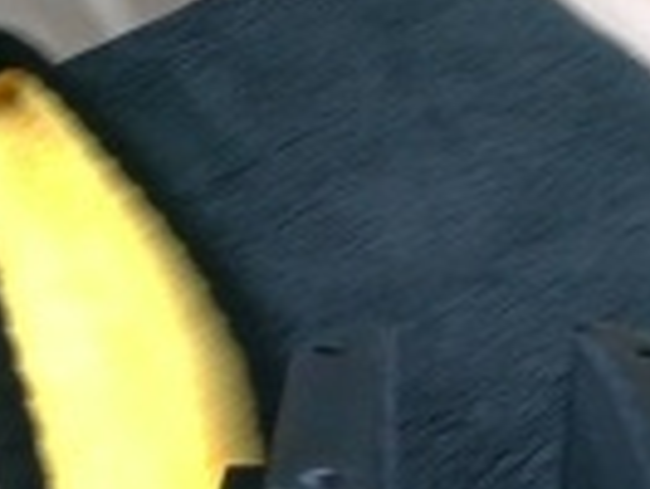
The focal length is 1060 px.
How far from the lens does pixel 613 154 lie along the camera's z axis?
20.2cm

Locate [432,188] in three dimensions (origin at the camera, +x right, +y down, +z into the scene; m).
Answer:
(0.021, -0.010, 0.206)

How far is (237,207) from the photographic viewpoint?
0.215 meters

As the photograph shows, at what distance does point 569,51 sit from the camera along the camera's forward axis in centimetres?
22.4

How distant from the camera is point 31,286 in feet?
0.679

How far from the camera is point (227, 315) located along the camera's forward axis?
0.643 ft

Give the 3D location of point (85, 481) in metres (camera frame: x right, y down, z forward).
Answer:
(-0.039, 0.039, 0.175)

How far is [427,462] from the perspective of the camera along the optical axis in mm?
162

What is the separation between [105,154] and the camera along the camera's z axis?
8.86 inches

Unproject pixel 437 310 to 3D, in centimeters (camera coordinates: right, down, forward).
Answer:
(2.0, 1.2, 18.4)

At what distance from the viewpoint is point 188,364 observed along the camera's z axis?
0.179 m

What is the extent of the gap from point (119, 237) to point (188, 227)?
0.016m

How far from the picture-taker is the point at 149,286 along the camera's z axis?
0.192 m
